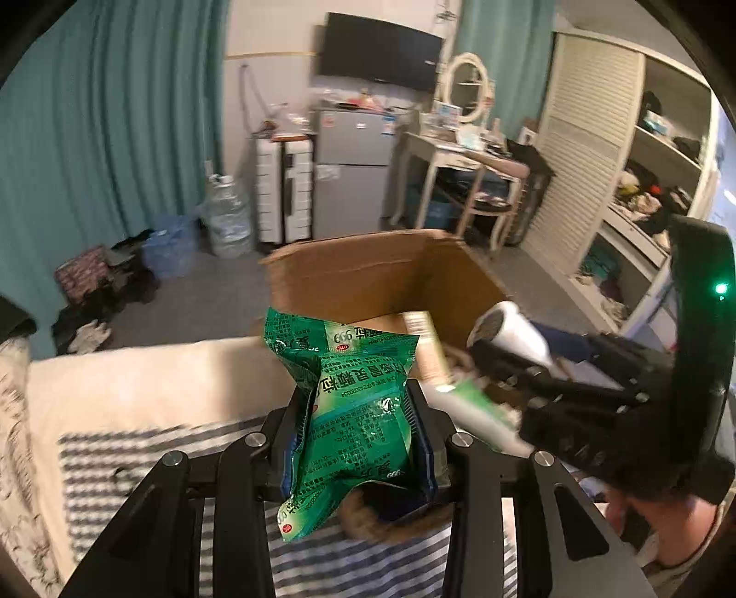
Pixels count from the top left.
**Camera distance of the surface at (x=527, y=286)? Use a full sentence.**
In camera coordinates, the surface at (x=527, y=286) has a depth of 5.3 ft.

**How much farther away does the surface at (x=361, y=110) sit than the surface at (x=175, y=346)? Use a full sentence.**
From the viewpoint, the surface at (x=361, y=110) is farther than the surface at (x=175, y=346) by approximately 2.6 ft.

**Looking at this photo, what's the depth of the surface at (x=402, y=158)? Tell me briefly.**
The depth of the surface at (x=402, y=158) is 5.2 ft.

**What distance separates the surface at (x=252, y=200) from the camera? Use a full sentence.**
In this image, the depth of the surface at (x=252, y=200) is roughly 4.6 ft.

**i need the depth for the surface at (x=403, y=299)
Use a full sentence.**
In camera coordinates, the surface at (x=403, y=299) has a depth of 1.3 ft.

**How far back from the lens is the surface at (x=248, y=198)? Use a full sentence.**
The estimated depth of the surface at (x=248, y=198) from the camera is 4.5 ft.

